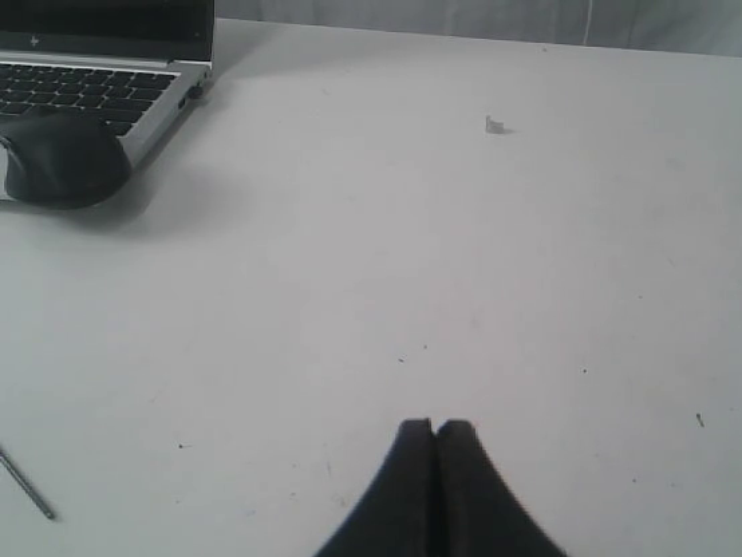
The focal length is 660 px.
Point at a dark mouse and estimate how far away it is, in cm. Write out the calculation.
Pixel: (70, 161)
Edge pixels: (65, 114), (65, 208)
Apparent span = 208 - 114 = 94 px
Physical span ~ 5.4 cm
Depth = focal length * physical span / apparent span = 660 * 5.4 / 94 = 37.9 cm
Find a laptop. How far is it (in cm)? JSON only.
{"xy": [126, 63], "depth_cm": 52.0}
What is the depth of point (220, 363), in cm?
30.8
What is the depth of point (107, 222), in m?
0.39
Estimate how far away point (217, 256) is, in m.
0.37
